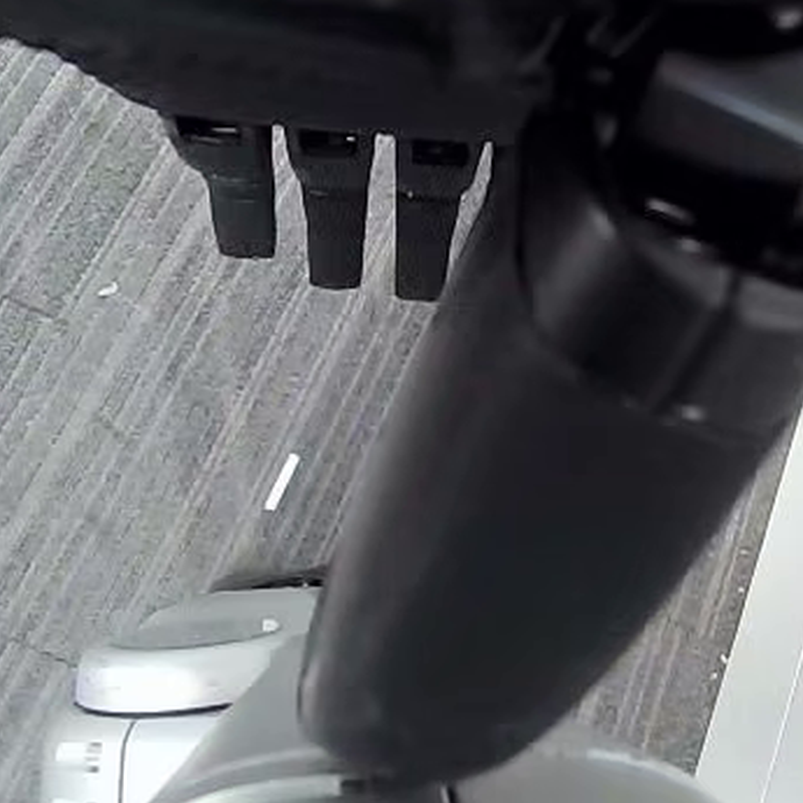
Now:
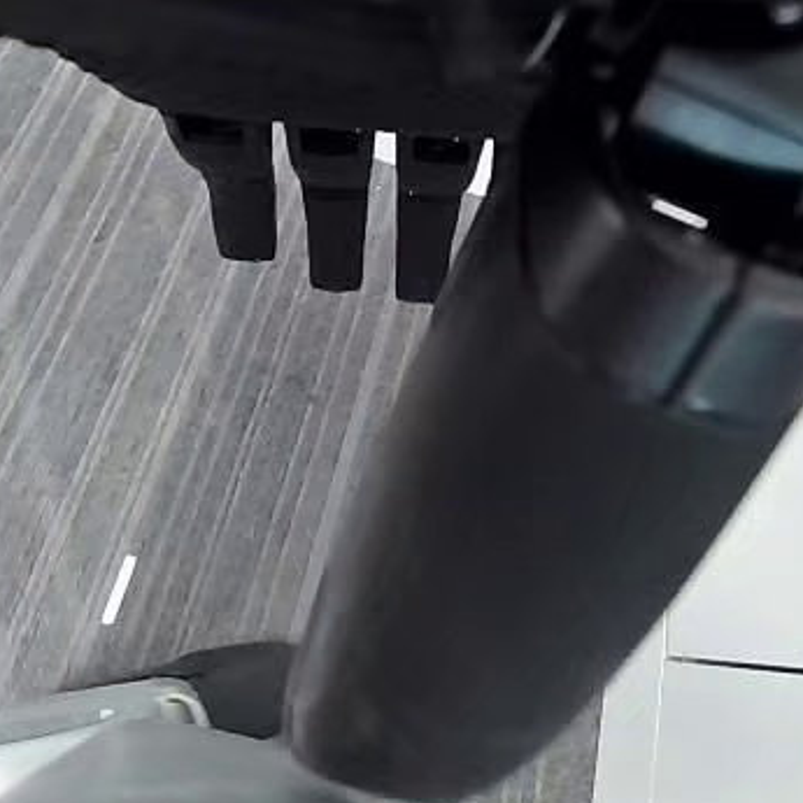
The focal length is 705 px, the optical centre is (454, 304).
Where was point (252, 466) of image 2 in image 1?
hidden
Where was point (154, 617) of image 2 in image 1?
[310, 513]
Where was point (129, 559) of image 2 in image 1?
[293, 457]
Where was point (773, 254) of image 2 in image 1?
on the gripper
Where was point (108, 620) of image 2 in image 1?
[270, 507]
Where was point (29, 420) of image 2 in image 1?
[217, 313]
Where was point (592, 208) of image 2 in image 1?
on the gripper
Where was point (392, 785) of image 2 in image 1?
on the gripper
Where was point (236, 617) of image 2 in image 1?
hidden
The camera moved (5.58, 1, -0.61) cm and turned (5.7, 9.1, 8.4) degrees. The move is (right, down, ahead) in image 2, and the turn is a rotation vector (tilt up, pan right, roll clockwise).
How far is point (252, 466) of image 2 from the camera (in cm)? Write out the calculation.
In image 1: hidden, so can't triangulate
Estimated depth ≈ 64.0 cm
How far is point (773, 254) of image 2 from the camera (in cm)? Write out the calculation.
In image 1: it moves with the camera, so can't triangulate
Estimated depth ≈ 5.6 cm
